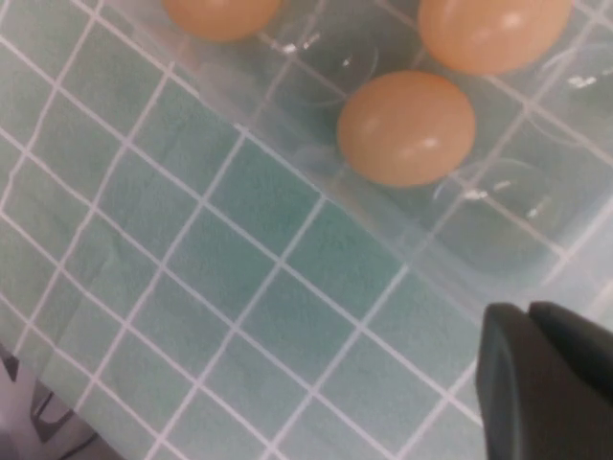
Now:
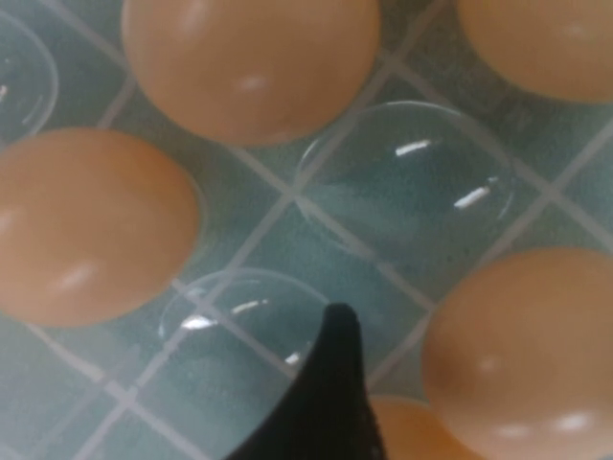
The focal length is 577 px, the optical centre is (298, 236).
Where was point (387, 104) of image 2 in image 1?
out of view
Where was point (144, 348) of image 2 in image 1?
[252, 95]
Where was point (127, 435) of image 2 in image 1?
[242, 157]
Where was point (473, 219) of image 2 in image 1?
out of view
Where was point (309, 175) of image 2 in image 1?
out of view
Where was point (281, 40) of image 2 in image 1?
out of view
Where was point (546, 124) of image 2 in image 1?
out of view
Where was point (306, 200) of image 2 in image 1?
out of view
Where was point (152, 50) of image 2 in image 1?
out of view
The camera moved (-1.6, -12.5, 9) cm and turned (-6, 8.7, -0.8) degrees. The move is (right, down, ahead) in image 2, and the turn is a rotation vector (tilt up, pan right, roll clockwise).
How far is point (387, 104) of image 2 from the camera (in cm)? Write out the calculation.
Same point in image 1: out of view, so can't triangulate
Estimated depth ≈ 13.6 cm
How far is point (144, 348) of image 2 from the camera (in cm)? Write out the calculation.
Same point in image 1: (252, 95)
Lens distortion: small
Without the rotation = (252, 95) rotated by (6, -8.7, 0.8) degrees = (162, 23)
Parallax in y = 23 − 348 = -325 px
Pixels from centre = 23 − 236 = -213 px
Depth = (focal length × move down − pixels from centre × move ahead) ÷ parallax = (577 × (-12.5) − (-213) × 9) ÷ (-325) = (-7212.5 − (-1917)) ÷ (-325) = -5295.5 ÷ (-325) = 16.3 cm
